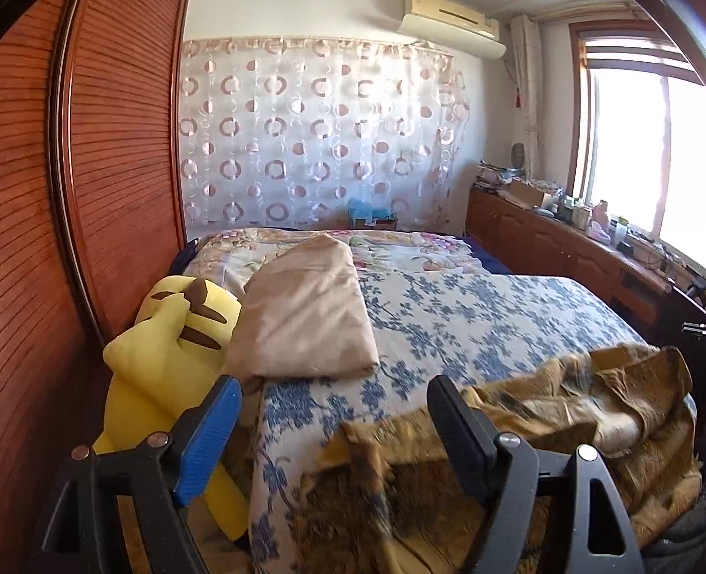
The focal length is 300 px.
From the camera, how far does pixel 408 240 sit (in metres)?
1.486

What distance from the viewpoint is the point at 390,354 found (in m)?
0.312

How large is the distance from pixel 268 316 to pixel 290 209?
1862mm

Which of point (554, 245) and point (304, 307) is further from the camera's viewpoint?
point (554, 245)

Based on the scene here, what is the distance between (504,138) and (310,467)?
273.8cm

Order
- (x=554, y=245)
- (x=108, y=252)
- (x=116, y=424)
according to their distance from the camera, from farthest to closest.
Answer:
(x=554, y=245)
(x=108, y=252)
(x=116, y=424)

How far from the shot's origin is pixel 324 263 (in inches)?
15.96

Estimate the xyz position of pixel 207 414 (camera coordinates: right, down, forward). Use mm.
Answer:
(-45, 39, 78)

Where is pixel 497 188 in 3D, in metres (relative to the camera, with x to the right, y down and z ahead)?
(1.102, -0.750, 1.975)

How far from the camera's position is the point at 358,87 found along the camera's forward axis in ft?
5.717

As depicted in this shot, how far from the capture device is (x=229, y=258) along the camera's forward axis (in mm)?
1099

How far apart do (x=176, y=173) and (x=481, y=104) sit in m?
2.259

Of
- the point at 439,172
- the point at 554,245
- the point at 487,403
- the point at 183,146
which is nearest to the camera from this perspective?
the point at 487,403

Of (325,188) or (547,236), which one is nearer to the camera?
(547,236)

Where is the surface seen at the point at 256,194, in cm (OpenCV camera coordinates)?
(-66.7, -66.2, 194.8)

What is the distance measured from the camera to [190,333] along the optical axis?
0.429m

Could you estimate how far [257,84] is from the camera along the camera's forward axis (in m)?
1.586

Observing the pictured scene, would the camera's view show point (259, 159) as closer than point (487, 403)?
No

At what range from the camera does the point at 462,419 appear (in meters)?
0.078

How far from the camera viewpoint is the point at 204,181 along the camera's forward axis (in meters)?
1.816

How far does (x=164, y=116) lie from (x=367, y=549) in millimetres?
1267

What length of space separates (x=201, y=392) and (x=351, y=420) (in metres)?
0.223

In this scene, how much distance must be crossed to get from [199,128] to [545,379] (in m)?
2.200
